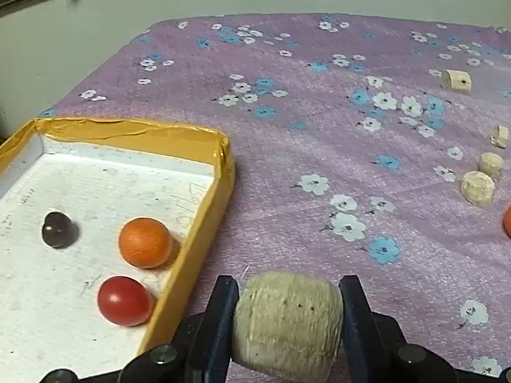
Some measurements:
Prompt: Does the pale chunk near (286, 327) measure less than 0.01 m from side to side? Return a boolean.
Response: false

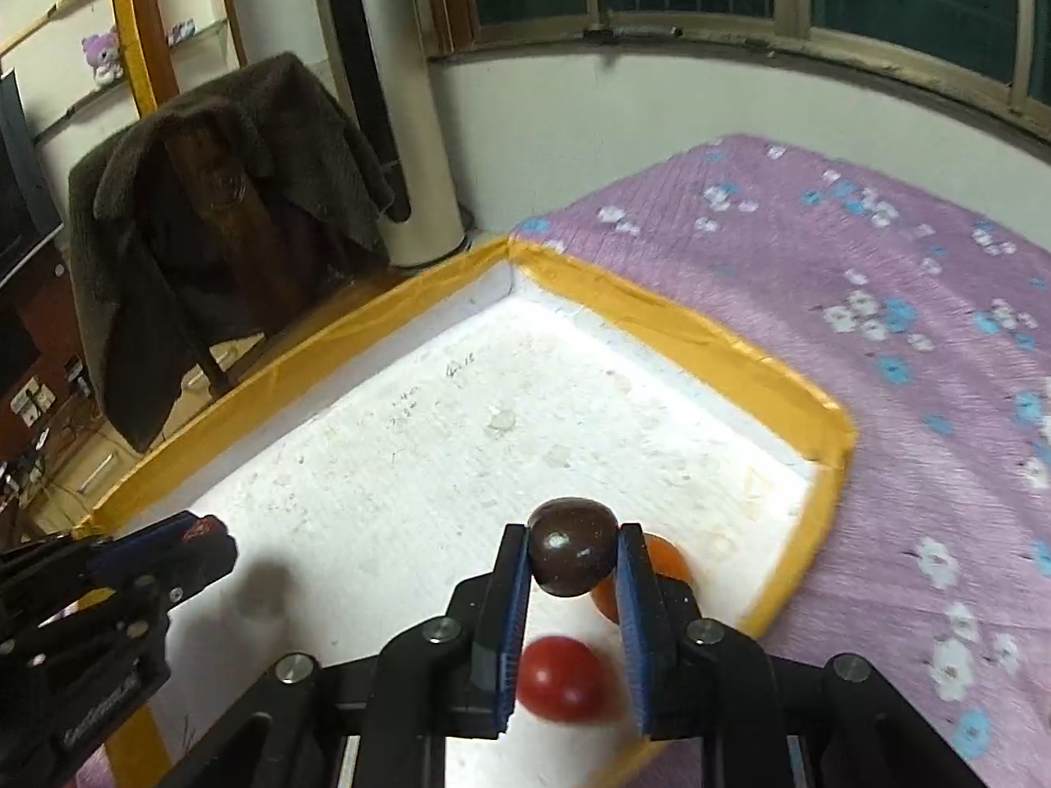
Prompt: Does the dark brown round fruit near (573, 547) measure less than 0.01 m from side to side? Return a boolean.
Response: false

